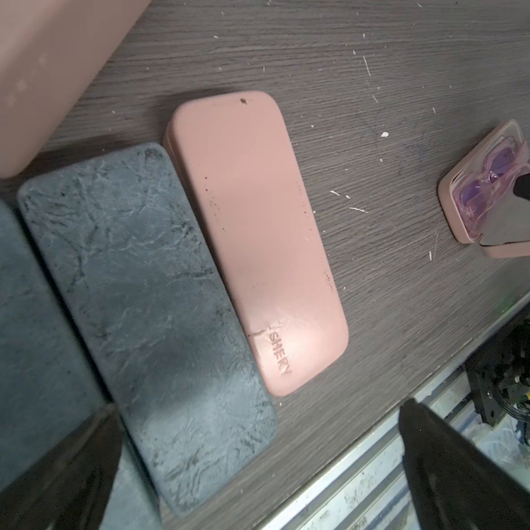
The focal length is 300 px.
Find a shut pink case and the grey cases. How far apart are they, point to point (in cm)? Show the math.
Shut pink case: pixel (255, 238), depth ≈ 16.2 cm
Grey cases: pixel (145, 298), depth ≈ 13.3 cm
Offset in the image plane ≈ 5.6 cm
Depth offset = 16.2 - 13.3 = 2.9 cm
Distance = √(offset in the image plane² + depth offset²) = √(5.6² + 2.9²) = 6.3 cm
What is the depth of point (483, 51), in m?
0.352
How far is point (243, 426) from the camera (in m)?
0.151
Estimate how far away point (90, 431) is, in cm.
8.0
